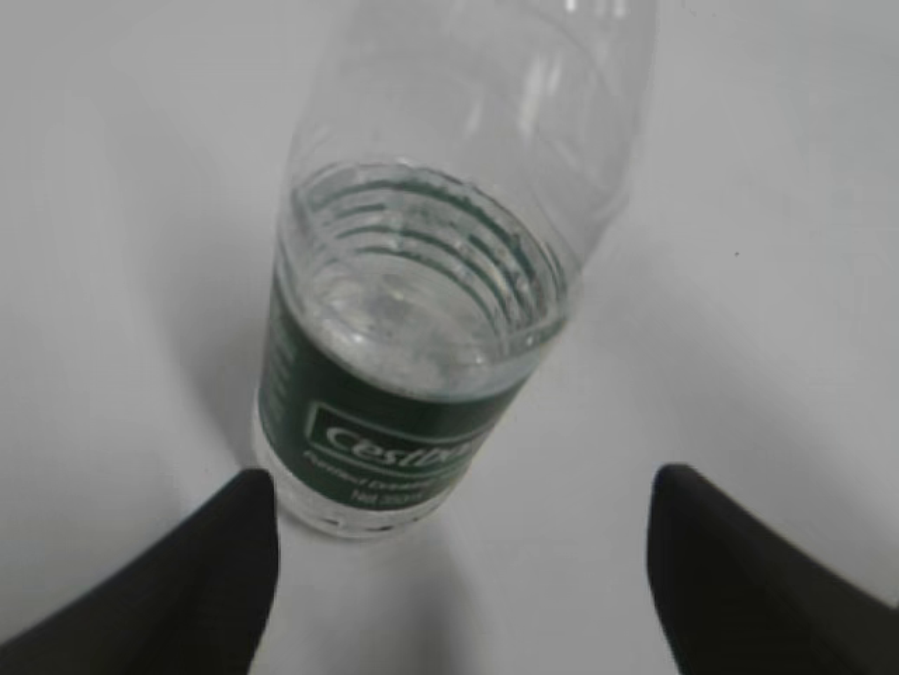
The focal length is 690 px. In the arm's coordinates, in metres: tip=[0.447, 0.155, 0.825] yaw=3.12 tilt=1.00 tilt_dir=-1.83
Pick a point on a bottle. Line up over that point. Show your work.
Bottle: at (367, 390)
Spot straight below the gripper: (388, 574)
Gap right in the image ≈ -0.021 m
Gap up in the image ≈ 0.013 m
Image right, in the arm's axes = (cos(yaw), sin(yaw)) = (cos(3.12), sin(3.12)) = (-1.000, 0.022)
Image up, in the arm's axes = (-sin(yaw), cos(yaw)) = (-0.022, -1.000)
Move = gap right × image right + gap up × image up = -0.021 × (-1.000, 0.022) + 0.013 × (-0.022, -1.000) = (0.021, -0.013) m
New position = tip + move = (0.447, 0.155) + (0.021, -0.013) = (0.468, 0.142) m
Distance to move = √(0.021² + (-0.013)²) = 0.025 m
Lined up already (within 0.02 m)? 0.025 ≥ 0.02, so no
